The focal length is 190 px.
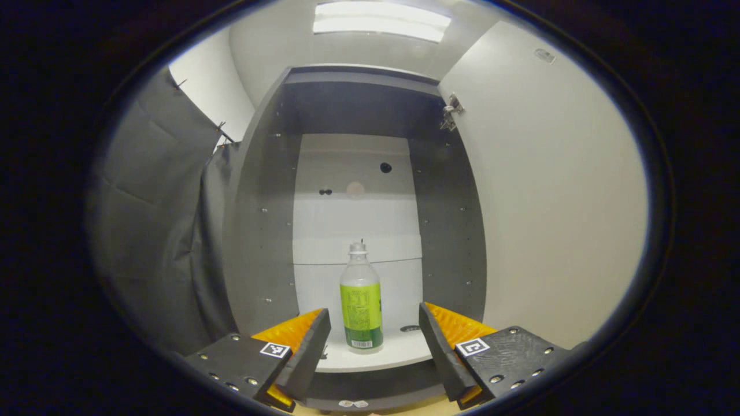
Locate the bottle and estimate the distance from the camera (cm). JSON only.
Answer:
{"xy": [361, 306], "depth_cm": 23.8}

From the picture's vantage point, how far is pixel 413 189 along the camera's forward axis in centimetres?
58.0

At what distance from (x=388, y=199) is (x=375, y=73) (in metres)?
0.408

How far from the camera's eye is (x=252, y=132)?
0.206 meters

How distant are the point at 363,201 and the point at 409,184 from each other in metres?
0.167

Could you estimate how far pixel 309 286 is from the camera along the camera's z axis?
0.440 meters

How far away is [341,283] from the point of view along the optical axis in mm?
259

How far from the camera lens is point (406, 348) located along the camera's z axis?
23.9cm

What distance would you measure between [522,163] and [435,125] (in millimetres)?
302

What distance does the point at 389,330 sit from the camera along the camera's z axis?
333 mm

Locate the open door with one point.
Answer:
(549,219)

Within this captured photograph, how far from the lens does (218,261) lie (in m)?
0.678

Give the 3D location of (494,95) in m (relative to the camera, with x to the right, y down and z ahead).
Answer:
(0.207, -0.216, 0.192)

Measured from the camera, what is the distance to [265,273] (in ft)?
0.829

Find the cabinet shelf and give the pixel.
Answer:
(399,357)

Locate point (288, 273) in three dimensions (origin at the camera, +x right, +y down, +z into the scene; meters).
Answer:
(-0.191, 0.170, 0.384)

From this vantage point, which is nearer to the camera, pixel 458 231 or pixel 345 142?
pixel 458 231

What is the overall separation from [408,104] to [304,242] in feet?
1.634

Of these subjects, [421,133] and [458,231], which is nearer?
[458,231]

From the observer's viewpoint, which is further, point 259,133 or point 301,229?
point 301,229
